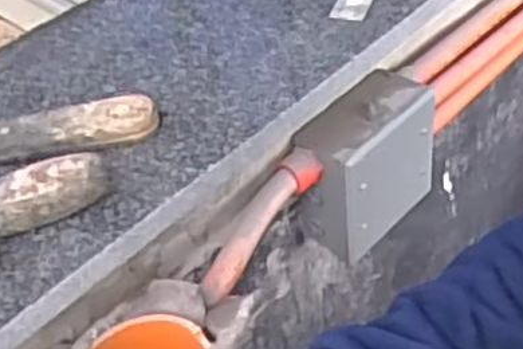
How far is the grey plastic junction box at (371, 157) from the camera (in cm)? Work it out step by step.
Edge pixels: (366, 77), (365, 257)
Actual span ≈ 14.8 cm
Span in the image = √((366 − 365)² + (257 − 77)²) = 180 px
Focal length ≈ 830 px
Depth = focal length × actual span / span in the image = 830 × 14.8 / 180 = 68.2 cm
